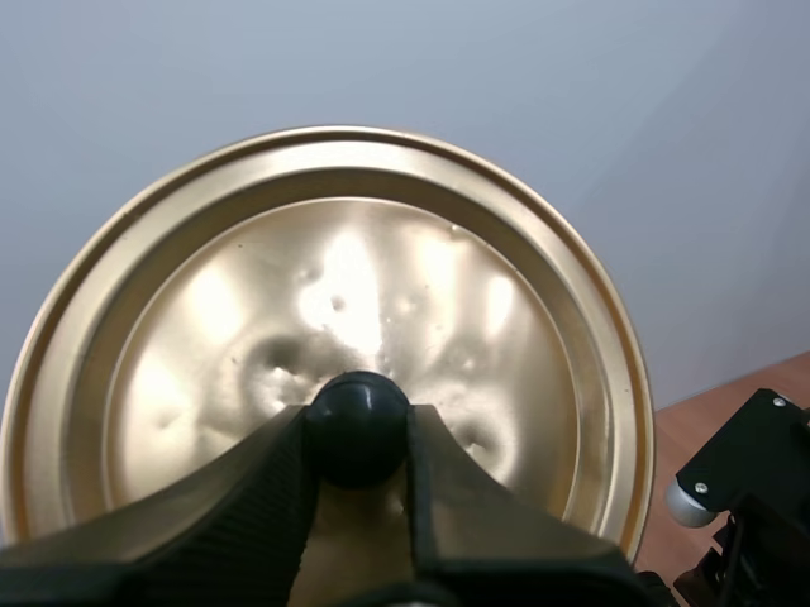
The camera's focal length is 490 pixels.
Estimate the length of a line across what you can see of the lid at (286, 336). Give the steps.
Real size ≈ 17.2 cm
Opposite edges: (30, 330), (636, 345)
Apparent size = √((636 − 30)² + (345 − 330)²) = 606 px
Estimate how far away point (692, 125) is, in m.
0.504
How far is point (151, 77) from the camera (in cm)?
32.8
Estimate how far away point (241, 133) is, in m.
0.363
